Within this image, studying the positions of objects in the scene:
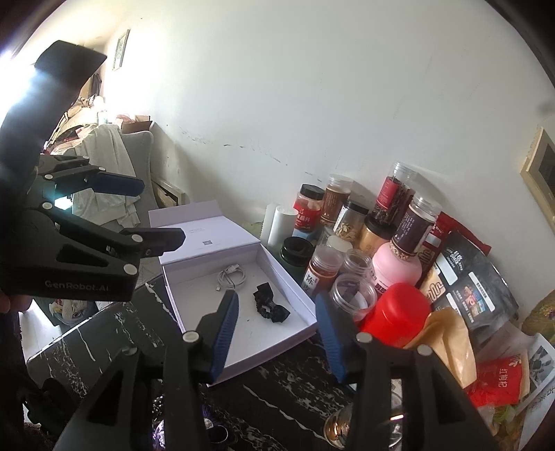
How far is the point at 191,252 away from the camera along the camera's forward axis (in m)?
0.414

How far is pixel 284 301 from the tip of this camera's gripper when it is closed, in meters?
0.320

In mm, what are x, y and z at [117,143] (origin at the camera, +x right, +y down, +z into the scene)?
(-699, -419, 672)

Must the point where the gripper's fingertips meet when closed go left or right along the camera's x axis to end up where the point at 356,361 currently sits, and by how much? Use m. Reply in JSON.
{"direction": "right", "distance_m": 0.029}

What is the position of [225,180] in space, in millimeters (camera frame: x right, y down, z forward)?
(-184, -212, 734)

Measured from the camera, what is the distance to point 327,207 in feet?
1.611

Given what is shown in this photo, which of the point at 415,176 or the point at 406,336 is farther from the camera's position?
the point at 415,176

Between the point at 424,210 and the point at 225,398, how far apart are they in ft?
1.455

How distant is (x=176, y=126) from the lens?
2.595 ft

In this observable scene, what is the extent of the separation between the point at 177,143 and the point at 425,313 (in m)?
1.051

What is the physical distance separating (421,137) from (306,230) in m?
0.367

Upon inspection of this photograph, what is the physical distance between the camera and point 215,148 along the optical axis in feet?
2.308

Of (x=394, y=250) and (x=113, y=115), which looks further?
(x=113, y=115)

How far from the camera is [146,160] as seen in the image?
0.835 meters

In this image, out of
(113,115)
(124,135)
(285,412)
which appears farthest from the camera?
(113,115)

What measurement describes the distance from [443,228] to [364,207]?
19.6 centimetres

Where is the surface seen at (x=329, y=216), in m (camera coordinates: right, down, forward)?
(0.126, -0.054, 0.496)

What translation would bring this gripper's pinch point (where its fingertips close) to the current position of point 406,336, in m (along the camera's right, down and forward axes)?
(0.198, 0.113, 0.129)

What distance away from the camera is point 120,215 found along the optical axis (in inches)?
29.89

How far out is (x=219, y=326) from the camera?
0.274ft

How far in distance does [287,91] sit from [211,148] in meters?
0.369

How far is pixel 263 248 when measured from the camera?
1.569ft

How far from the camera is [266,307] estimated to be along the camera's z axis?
0.410m

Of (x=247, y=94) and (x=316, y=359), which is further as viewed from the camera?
(x=247, y=94)

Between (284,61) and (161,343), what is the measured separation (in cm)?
72.0

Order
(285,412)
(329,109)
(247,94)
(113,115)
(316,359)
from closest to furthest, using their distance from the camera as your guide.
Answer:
(285,412)
(316,359)
(329,109)
(247,94)
(113,115)

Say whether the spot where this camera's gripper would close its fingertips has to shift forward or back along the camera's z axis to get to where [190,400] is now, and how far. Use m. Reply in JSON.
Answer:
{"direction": "back", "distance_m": 0.084}
